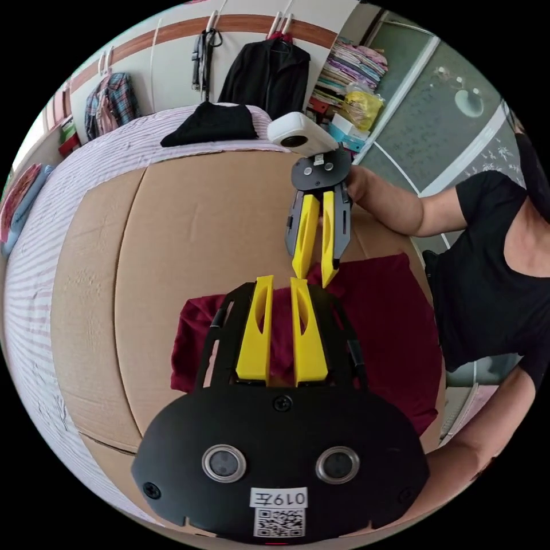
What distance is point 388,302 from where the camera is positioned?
36.9 centimetres

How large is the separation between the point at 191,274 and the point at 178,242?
8.7cm

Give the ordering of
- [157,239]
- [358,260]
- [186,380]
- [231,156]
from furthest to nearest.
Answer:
[231,156] > [358,260] > [157,239] > [186,380]

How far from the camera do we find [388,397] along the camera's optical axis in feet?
0.92

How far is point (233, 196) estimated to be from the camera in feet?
1.27

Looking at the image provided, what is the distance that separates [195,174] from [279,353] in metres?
0.53

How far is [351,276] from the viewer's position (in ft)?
1.19

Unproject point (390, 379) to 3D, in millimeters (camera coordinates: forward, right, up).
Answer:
(297, 282, -252)

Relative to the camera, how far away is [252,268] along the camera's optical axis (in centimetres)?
33.0

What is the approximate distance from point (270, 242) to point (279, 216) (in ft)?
0.27

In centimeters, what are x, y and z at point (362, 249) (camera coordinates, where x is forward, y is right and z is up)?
(41.4, 24.1, 8.2)

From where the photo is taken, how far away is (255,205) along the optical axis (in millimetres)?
388

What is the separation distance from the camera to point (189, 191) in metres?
0.37

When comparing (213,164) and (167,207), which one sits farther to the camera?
(213,164)

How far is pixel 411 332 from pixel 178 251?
2.108ft

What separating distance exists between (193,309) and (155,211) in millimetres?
292

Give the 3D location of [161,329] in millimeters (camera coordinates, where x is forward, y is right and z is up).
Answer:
(253, -222, -97)

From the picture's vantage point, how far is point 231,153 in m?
0.45

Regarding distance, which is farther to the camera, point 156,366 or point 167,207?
point 167,207

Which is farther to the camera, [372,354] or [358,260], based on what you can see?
[358,260]

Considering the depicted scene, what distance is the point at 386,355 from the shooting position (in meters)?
0.32

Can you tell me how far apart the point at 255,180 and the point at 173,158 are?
0.33 metres

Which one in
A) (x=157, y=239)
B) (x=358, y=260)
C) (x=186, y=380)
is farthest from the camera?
(x=358, y=260)
